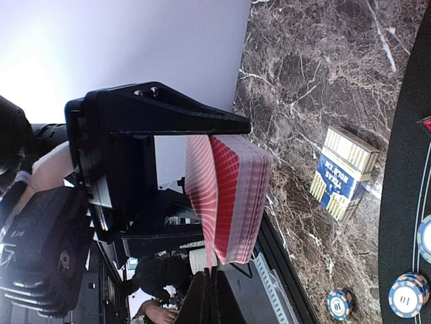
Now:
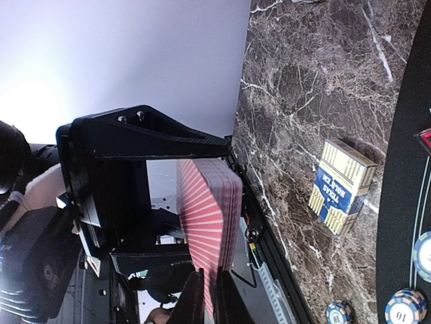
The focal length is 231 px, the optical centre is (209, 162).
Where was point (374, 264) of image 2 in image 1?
[376, 249]
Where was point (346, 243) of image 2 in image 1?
[347, 229]
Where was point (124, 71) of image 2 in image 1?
[122, 58]
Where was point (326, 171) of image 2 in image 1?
[328, 157]
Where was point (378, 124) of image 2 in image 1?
[380, 112]
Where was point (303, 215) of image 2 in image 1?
[302, 203]
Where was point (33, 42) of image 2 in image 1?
[30, 26]
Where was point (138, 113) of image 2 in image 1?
[152, 89]
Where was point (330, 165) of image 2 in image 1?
[333, 152]
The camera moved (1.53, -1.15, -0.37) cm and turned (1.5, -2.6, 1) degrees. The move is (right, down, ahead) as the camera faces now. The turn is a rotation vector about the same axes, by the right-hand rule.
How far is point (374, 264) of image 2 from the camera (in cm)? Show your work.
Match in image 1: (376, 249)
Lens distortion: too large to triangulate
Depth ≈ 18.1 cm
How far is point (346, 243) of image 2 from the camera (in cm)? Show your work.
Match in image 1: (347, 229)
Lens distortion: too large to triangulate
Depth ≈ 22.7 cm
